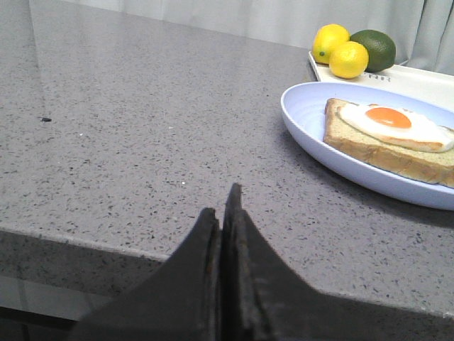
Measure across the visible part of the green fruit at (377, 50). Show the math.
Physical span ≈ 7.6 cm
Edges: (366, 29), (386, 68)
Span in pixels = √((386 − 366)² + (68 − 29)²) = 44 px
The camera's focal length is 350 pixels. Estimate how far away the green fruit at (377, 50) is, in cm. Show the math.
Depth = focal length × physical span ÷ span in pixels = 350 × 7.6 ÷ 44 = 60.5 cm
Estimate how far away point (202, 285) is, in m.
0.070
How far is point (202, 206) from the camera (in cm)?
22.6
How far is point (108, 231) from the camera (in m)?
0.194
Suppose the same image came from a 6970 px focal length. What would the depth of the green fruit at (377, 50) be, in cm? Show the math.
Depth = focal length × physical span ÷ span in pixels = 6970 × 7.6 ÷ 44 = 1203.9 cm
